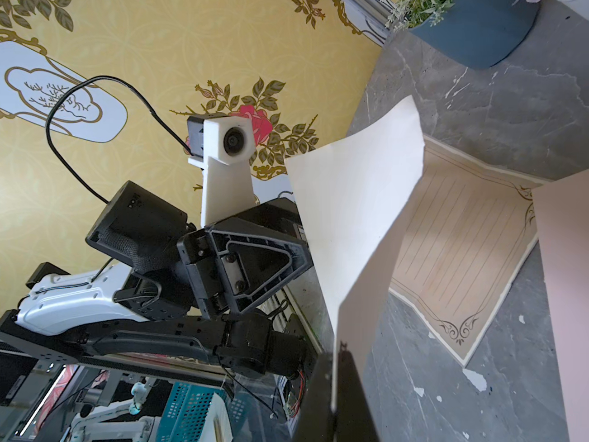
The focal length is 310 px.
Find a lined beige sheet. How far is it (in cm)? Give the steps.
Location: (471, 229)
Edges: (443, 342), (486, 166)
Size in the image = √((486 - 443)² + (342 - 166)²) = 181 px
Actual size ≈ 19.2 cm
Depth = focal length × actual size / size in the image = 310 × 19.2 / 181 = 32.9 cm
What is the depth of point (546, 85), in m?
0.34
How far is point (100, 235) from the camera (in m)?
0.26
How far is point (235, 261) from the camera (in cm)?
22.7
